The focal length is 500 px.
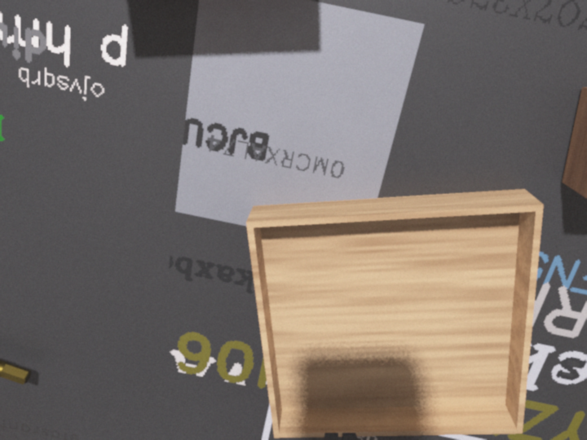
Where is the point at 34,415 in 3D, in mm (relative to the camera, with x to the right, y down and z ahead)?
(-117, 89, 226)

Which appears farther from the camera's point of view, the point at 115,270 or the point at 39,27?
the point at 115,270

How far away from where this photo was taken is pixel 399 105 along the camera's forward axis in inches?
6.55

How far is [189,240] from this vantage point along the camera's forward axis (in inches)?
7.45

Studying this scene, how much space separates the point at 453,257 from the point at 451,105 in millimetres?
54

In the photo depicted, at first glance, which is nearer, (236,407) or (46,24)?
(46,24)

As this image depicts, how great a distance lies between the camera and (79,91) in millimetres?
172

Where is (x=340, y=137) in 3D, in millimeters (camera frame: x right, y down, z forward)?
(16, -28, 171)

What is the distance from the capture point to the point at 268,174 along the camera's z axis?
0.178 m

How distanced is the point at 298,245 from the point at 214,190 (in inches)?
1.45

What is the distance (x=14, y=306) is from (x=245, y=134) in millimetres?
122

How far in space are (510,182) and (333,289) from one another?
0.074 meters

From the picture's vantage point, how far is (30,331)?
0.209 metres

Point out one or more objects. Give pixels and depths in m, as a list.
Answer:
- tray (397,312): 0.191 m

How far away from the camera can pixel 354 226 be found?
0.589ft

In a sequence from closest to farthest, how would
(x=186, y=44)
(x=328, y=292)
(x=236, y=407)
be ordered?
(x=186, y=44) < (x=328, y=292) < (x=236, y=407)

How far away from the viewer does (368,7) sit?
6.16 inches

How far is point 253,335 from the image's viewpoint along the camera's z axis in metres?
0.203
